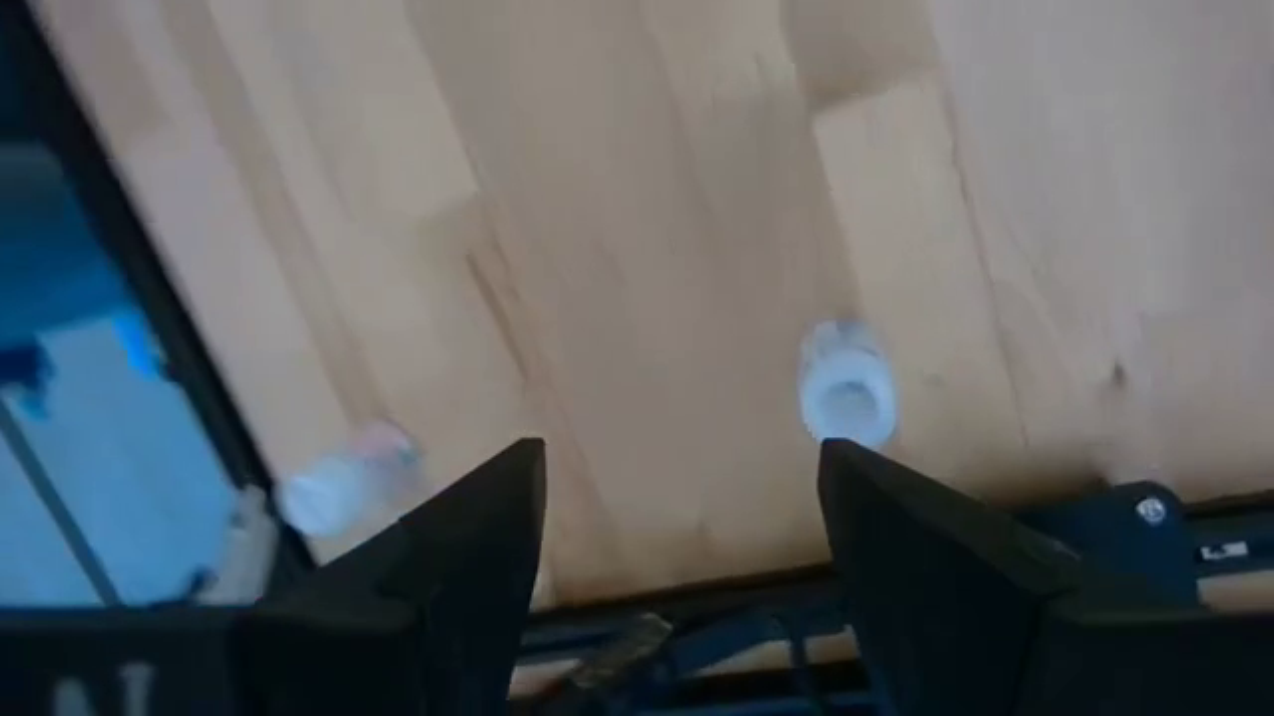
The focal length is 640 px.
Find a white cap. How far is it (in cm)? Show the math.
Location: (847, 378)
Edge pixels: (801, 383), (892, 383)
Span in the image = 892 - 801 = 91 px
Actual span ≈ 2.9 cm
Depth = focal length × actual span / span in the image = 640 × 2.9 / 91 = 20.4 cm
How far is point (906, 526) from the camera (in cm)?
8.3
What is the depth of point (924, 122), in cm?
23.7
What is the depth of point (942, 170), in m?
0.240
